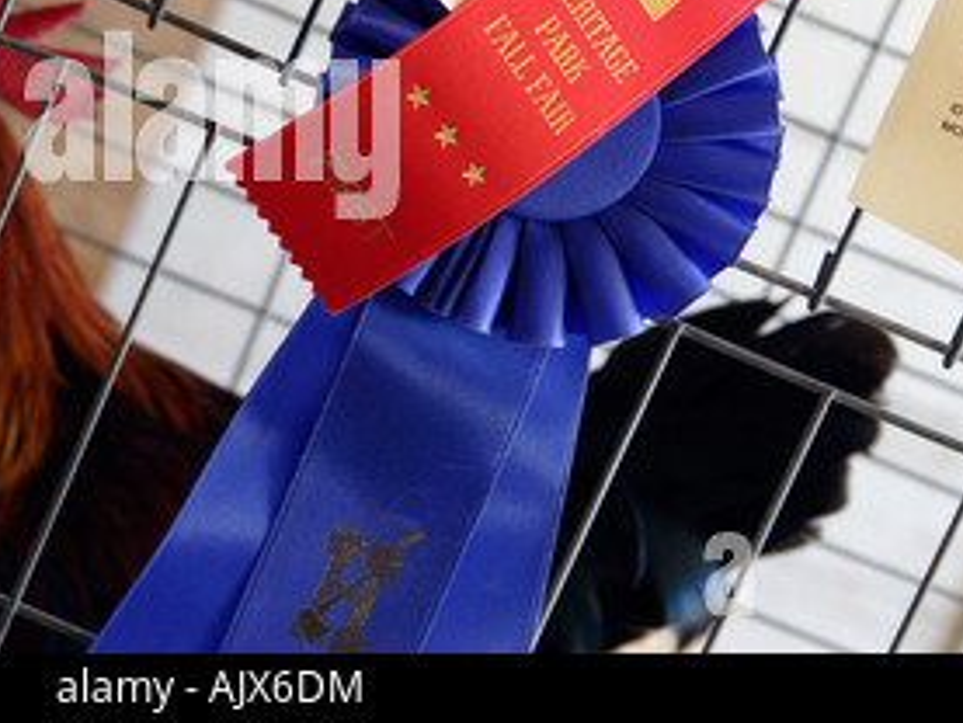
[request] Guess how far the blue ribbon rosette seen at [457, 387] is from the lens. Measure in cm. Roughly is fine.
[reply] About 57cm
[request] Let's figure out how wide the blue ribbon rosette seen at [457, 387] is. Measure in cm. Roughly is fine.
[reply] About 10cm
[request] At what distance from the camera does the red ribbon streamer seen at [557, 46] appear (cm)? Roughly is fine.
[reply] About 54cm
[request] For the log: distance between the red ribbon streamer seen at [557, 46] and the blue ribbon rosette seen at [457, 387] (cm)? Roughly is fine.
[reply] About 8cm
